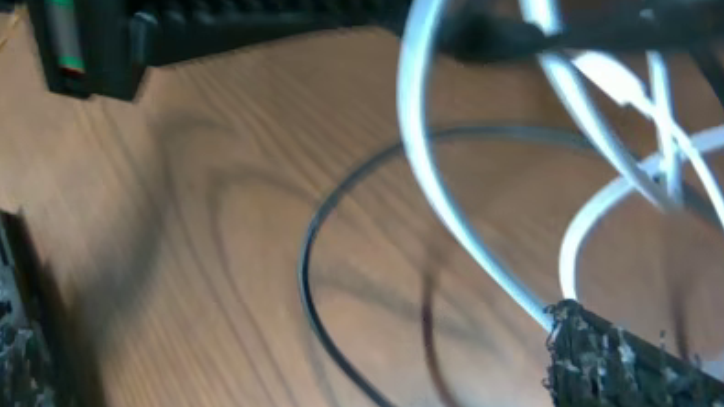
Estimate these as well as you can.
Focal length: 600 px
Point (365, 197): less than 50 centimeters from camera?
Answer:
Yes
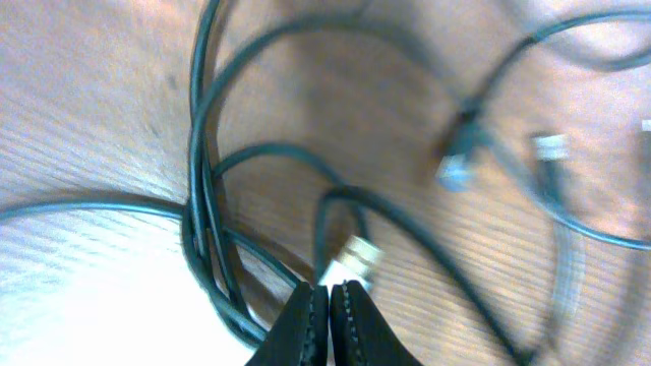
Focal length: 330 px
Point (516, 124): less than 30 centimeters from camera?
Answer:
Yes
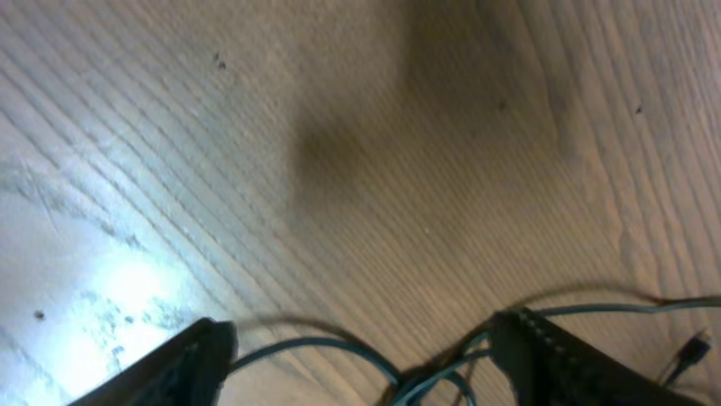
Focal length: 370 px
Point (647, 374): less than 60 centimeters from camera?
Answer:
Yes
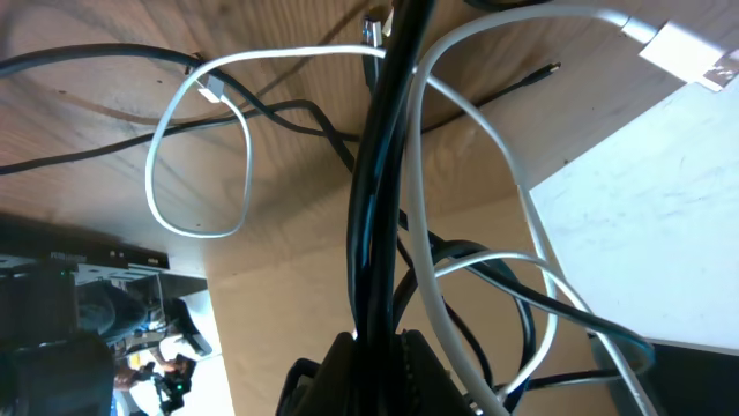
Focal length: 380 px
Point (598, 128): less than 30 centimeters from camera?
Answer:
No
